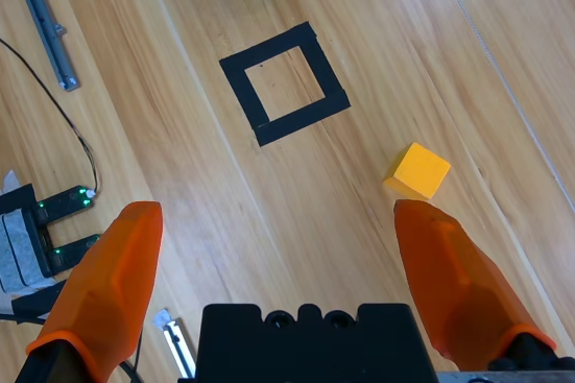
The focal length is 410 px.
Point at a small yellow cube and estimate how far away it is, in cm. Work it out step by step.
Position in the image: (416, 173)
Opposite edges: (396, 161), (438, 186)
Size in the image = √((438 - 396)² + (186 - 161)²) = 49 px
True size ≈ 4.4 cm
Distance from the camera = focal length × true size / size in the image = 410 × 4.4 / 49 = 36.8 cm
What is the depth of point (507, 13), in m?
0.425
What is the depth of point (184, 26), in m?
0.430
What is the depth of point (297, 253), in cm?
40.3
